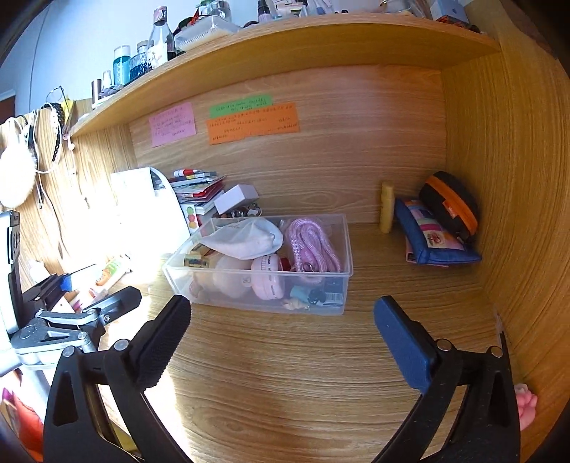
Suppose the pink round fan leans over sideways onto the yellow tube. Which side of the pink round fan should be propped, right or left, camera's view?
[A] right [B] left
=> A
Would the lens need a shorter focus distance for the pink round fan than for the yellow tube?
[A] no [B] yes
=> B
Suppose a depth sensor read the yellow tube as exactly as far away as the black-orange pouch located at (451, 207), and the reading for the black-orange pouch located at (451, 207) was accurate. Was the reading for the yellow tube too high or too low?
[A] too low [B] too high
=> A
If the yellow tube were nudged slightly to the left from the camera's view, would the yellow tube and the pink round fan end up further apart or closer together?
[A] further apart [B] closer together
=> B
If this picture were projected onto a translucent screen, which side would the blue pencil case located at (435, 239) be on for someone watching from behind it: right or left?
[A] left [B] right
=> A
